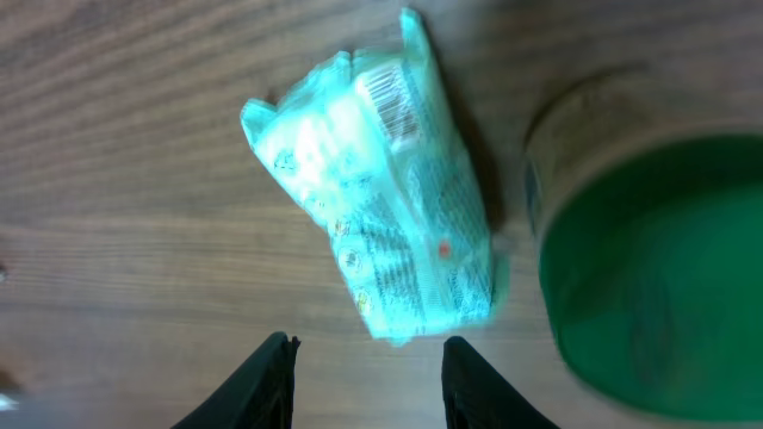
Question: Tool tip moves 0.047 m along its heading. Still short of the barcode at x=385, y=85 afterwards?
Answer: yes

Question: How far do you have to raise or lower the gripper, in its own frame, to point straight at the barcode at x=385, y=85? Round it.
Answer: 6 cm up

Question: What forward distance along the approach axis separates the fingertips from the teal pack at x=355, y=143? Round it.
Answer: ~6 cm

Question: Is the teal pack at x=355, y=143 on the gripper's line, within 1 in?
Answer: no

